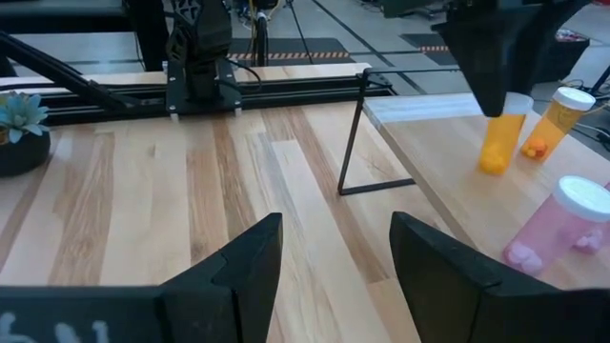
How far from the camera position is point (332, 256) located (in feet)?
1.17

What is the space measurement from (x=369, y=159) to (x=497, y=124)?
26.5cm

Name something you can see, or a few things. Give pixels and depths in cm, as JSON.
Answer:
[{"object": "small orange bottle", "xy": [502, 143], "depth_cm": 24.1}]

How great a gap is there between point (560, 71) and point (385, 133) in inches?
137.55

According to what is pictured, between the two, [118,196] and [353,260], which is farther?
[118,196]

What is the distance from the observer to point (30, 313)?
36 mm

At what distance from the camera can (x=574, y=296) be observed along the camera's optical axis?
0.04 m

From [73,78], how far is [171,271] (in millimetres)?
347

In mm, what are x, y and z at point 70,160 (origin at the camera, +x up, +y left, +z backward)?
(18, 339, -433)

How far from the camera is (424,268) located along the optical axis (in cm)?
8.1

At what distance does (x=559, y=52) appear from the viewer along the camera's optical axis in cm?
266.9

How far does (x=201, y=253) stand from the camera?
34.3 centimetres

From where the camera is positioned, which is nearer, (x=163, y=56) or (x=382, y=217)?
(x=382, y=217)

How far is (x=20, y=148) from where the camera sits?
1.227 feet

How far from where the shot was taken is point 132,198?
1.286ft

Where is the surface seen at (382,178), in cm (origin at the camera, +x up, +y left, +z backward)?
(-0.9, -11.0, -46.5)

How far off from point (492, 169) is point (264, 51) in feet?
3.96

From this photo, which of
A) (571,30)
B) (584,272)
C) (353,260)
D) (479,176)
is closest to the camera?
(584,272)
